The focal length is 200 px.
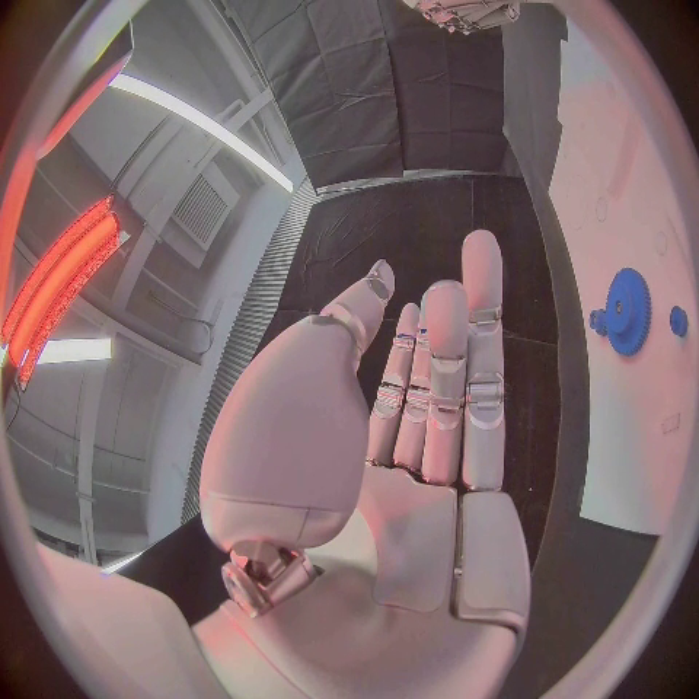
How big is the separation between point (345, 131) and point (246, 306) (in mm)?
1034

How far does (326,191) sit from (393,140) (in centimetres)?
56.2

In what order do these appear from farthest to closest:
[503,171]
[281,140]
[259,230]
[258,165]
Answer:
[281,140], [259,230], [258,165], [503,171]

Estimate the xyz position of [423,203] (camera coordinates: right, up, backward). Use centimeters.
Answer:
(36.1, 61.5, -87.4)

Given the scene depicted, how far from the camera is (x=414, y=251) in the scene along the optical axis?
0.811 metres

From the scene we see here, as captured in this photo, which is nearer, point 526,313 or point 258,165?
point 526,313

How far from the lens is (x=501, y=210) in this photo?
709 millimetres

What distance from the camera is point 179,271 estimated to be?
1185mm

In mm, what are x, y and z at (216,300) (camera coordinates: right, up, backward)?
(-1048, 315, -1287)

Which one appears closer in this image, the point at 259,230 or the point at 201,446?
the point at 201,446

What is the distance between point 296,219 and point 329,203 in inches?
10.81

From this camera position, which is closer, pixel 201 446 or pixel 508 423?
pixel 508 423

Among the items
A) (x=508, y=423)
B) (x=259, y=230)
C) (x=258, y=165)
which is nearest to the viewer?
(x=508, y=423)

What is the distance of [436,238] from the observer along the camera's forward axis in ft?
2.591

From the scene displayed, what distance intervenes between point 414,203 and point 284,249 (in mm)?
827

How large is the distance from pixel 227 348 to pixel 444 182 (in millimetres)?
1518

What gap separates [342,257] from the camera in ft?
3.126

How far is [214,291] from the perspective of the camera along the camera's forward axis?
132.6 centimetres

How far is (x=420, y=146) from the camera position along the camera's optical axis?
0.826m

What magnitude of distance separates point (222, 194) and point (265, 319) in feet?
3.964

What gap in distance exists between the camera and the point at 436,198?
85.4 centimetres

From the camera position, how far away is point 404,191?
94.7 centimetres

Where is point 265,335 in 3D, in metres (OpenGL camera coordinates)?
(-0.463, 0.070, -0.992)
